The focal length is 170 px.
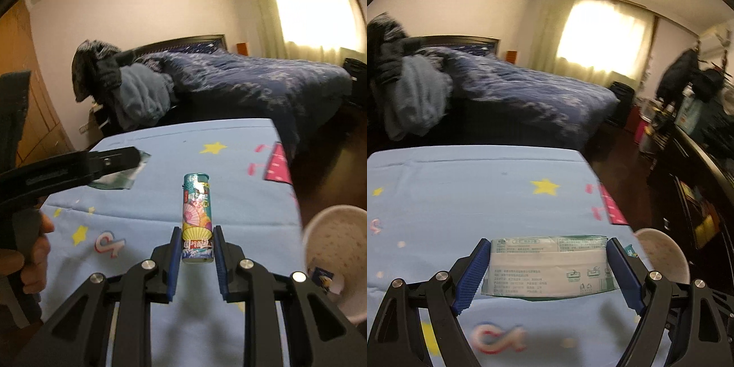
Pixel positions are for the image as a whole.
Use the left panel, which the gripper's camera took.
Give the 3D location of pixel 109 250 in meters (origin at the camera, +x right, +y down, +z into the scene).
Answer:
(-0.100, 0.089, 0.205)

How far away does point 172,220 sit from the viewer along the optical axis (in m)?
0.218

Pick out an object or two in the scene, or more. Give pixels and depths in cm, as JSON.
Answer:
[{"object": "lighter", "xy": [197, 218], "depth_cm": 11.6}, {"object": "tabletop", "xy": [226, 180], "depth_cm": 24.6}]

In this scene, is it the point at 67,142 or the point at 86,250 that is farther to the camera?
the point at 67,142

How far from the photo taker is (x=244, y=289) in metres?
0.061

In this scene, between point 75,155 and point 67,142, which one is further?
point 67,142

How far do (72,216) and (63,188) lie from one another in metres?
0.261

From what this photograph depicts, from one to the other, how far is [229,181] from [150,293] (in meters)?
0.205

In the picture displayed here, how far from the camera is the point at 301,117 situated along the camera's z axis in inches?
20.90

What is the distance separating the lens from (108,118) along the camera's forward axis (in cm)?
133.6

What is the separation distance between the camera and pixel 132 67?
0.755 metres

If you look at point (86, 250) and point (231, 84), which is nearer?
point (86, 250)

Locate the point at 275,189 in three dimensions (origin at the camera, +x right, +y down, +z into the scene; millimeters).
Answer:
(122, 7, 208)

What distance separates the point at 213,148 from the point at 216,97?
0.466 metres

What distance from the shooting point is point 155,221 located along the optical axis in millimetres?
224

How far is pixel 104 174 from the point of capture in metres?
0.114

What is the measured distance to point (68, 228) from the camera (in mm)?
264

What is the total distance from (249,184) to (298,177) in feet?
2.713
